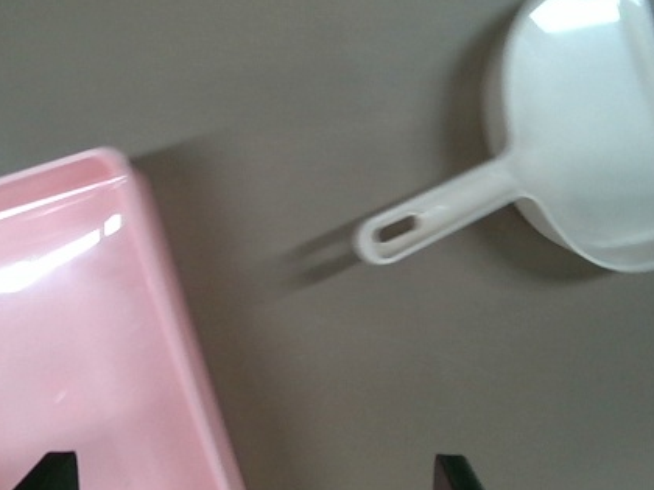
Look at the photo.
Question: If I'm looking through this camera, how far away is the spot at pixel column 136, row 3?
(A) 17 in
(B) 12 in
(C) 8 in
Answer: A

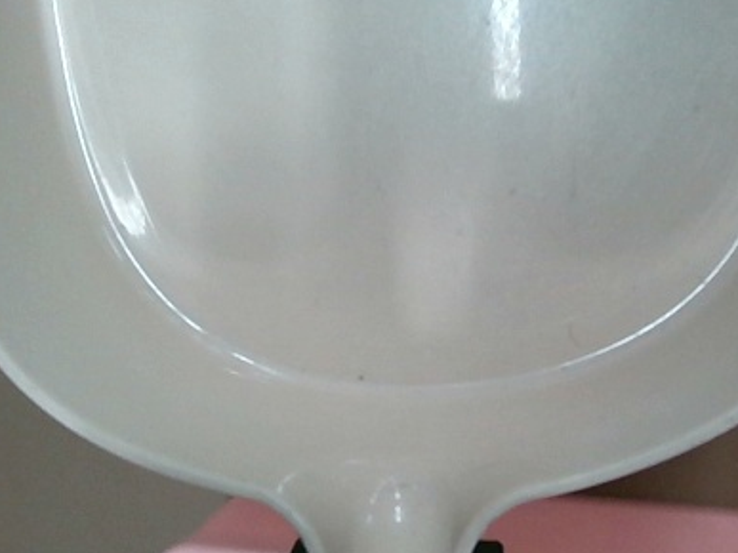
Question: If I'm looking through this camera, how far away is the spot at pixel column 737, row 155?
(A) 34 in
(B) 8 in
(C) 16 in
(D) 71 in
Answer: B

